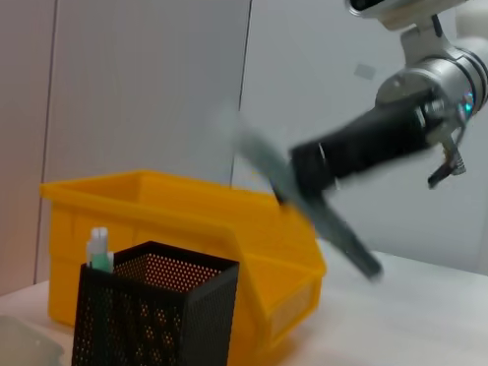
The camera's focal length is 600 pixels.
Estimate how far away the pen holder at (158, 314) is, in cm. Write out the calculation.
Real size ≈ 9.6 cm
Edge pixels: (76, 307), (232, 320)
Size in the image = √((232 − 76)² + (320 − 307)²) = 157 px
Depth = focal length × real size / size in the image = 600 × 9.6 / 157 = 36.7 cm
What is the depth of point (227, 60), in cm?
90.4
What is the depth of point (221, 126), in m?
0.913
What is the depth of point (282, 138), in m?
0.944
